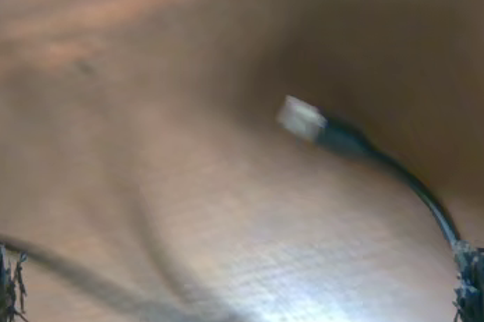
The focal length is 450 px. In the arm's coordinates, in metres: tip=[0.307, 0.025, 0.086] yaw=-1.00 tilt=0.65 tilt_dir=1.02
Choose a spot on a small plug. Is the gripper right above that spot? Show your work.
Small plug: pixel (301, 116)
Going straight down, the gripper lands at: (297, 251)
Offset right in the picture ~ 0.003 m
Offset up in the picture ~ 0.056 m
Picture right, in the arm's axes = (cos(yaw), sin(yaw)) = (cos(-1.00), sin(-1.00)) = (0.540, -0.841)
Picture up, in the arm's axes = (-sin(yaw), cos(yaw)) = (0.841, 0.540)
Move = offset right * picture right + offset up * picture up = 0.003 * (0.540, -0.841) + 0.056 * (0.841, 0.540) = (0.049, 0.028) m
Target = tip + move = (0.307, 0.025) + (0.049, 0.028) = (0.356, 0.053) m
Distance to move = sqrt(0.049**2 + 0.028**2) = 0.056 m
Lined up (within 0.02 m)? 0.056 >= 0.02, so no
